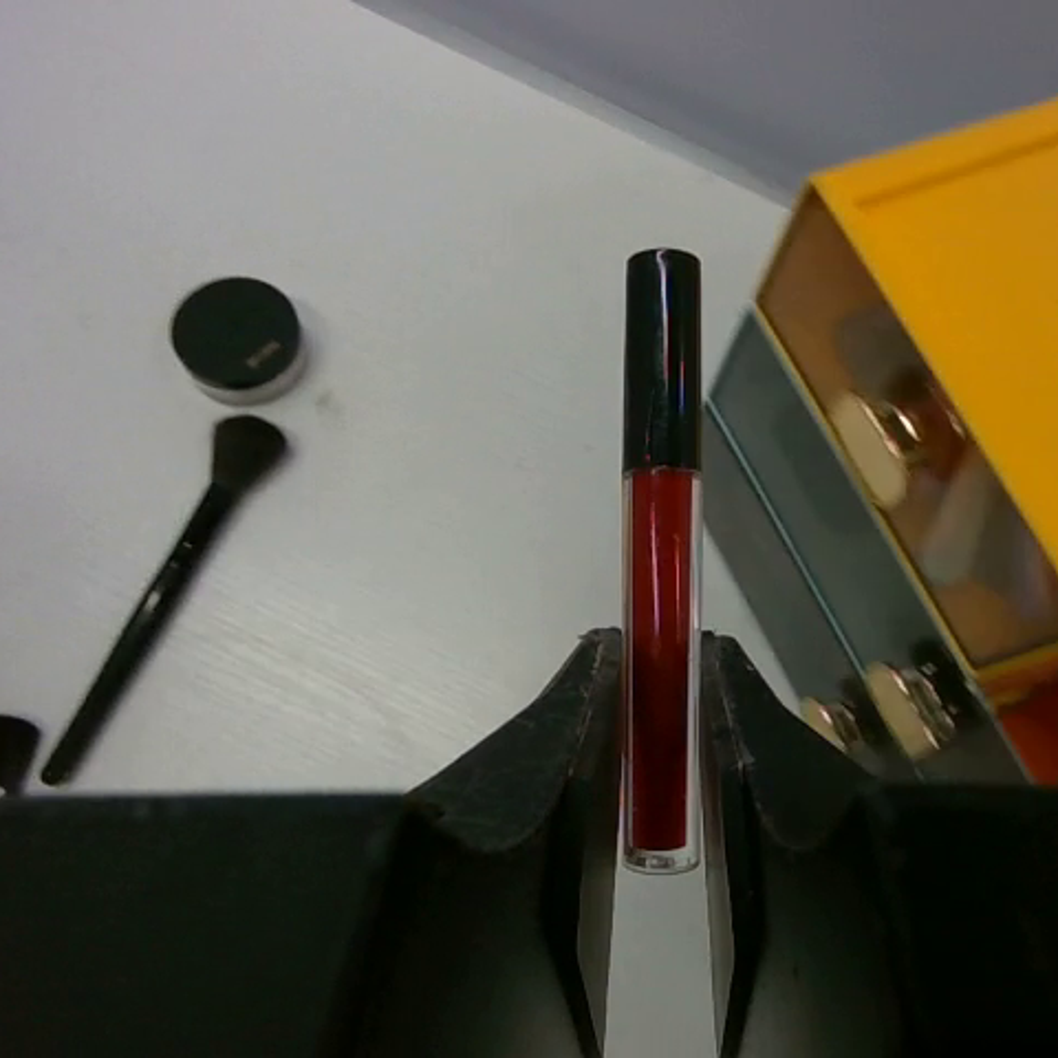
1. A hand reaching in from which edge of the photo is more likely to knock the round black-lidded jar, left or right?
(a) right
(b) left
(b) left
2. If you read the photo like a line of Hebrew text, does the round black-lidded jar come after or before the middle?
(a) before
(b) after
(b) after
